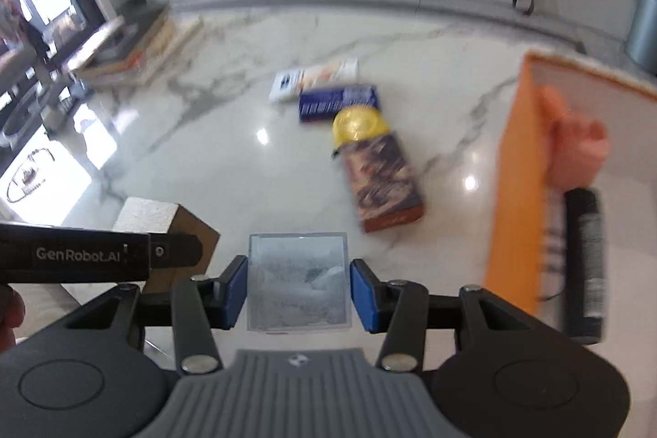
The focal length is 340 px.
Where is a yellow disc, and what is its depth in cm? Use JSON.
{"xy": [359, 125], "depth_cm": 33.8}
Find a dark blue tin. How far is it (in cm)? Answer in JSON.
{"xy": [338, 102], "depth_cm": 37.5}
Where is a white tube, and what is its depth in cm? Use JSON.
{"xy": [316, 81], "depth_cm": 39.6}
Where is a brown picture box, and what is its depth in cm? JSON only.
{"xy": [381, 181], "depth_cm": 28.9}
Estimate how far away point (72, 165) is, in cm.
44.8
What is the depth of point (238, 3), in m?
1.717
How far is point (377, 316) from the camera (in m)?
0.088
